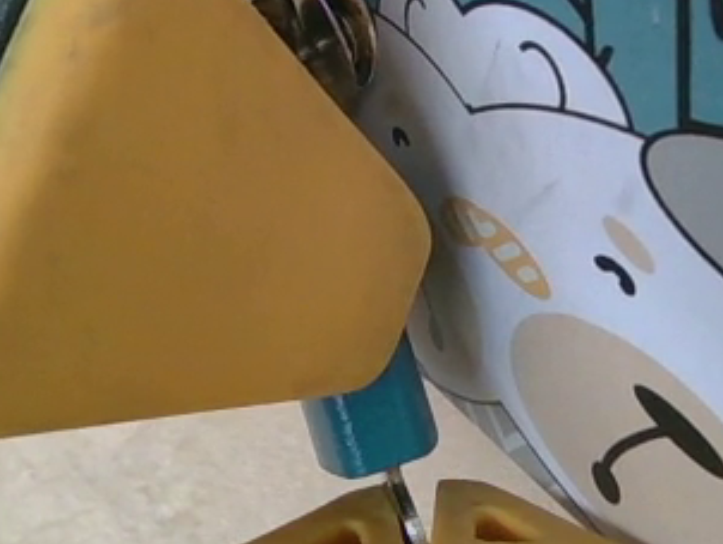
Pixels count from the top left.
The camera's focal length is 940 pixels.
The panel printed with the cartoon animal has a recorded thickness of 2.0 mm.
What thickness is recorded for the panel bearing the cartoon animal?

2.0 mm

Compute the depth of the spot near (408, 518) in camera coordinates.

About 3.4 inches

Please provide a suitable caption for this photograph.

Yellow parts and a teal piece with a metal shaft appear beside a printed cartoon animal face.

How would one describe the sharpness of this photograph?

Somewhat soft, with limited fine detail.

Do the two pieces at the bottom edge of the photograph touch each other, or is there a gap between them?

There is a narrow gap between the two pieces.

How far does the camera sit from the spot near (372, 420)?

About 3.3 inches

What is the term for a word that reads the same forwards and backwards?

Such a word is called a palindrome.

